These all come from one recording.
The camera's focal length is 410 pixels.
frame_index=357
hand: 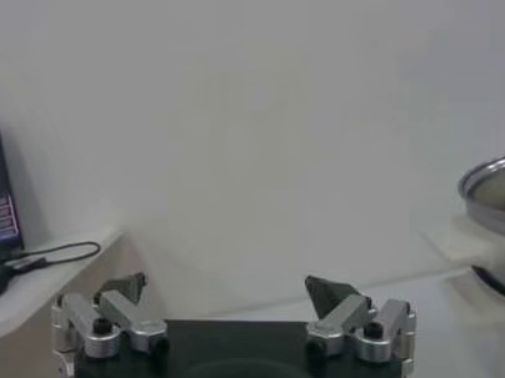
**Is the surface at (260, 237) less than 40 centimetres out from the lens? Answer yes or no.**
no

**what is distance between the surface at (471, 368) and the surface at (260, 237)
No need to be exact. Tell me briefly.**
Approximately 35 centimetres.

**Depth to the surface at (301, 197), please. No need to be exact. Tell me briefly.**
Looks like 70 centimetres.

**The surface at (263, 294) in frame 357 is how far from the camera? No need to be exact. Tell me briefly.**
Around 74 centimetres.

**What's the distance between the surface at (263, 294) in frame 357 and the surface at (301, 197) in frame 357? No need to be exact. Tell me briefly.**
~19 centimetres

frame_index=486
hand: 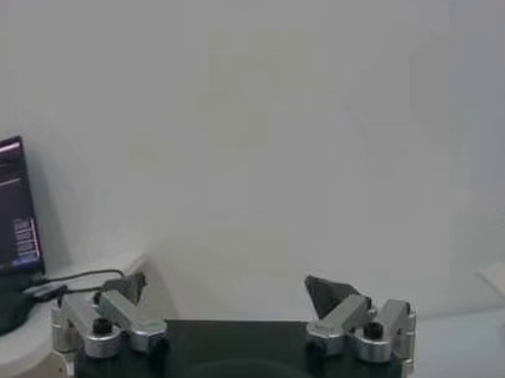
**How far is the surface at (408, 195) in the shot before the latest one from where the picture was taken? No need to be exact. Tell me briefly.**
Roughly 69 centimetres.

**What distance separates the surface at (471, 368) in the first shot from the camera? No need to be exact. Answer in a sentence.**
The surface at (471, 368) in the first shot sits about 48 centimetres away.

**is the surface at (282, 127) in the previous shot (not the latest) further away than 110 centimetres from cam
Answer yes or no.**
no

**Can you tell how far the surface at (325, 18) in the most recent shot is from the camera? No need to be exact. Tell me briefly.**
Approximately 64 centimetres.

